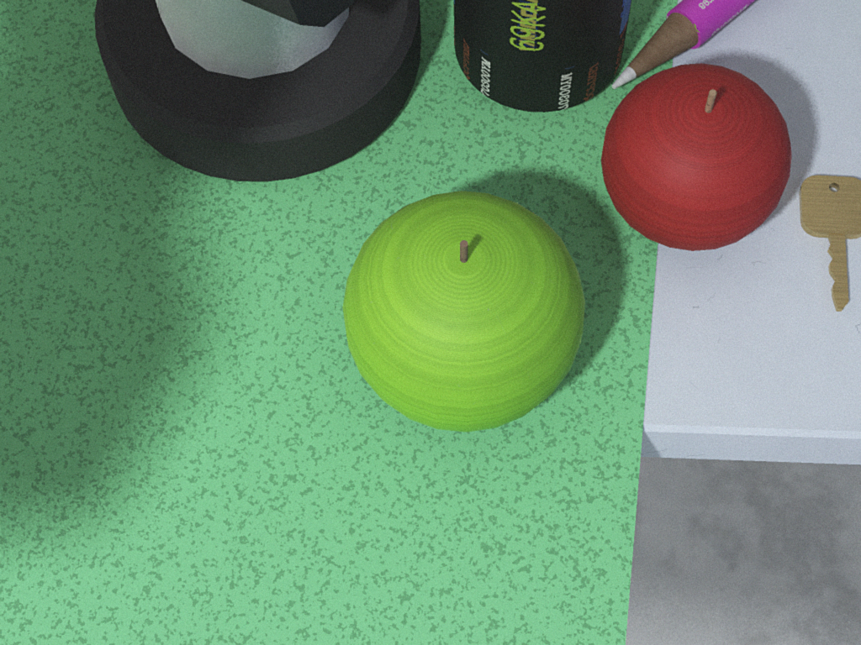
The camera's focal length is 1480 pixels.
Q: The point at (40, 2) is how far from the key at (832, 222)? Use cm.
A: 32.5
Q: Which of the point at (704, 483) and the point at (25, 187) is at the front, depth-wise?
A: point at (25, 187)
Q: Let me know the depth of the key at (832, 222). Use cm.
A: 54.6
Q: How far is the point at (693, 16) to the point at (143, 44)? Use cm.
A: 20.9
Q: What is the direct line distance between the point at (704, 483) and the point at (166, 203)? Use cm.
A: 90.7
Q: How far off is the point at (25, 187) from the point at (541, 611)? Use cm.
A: 25.2
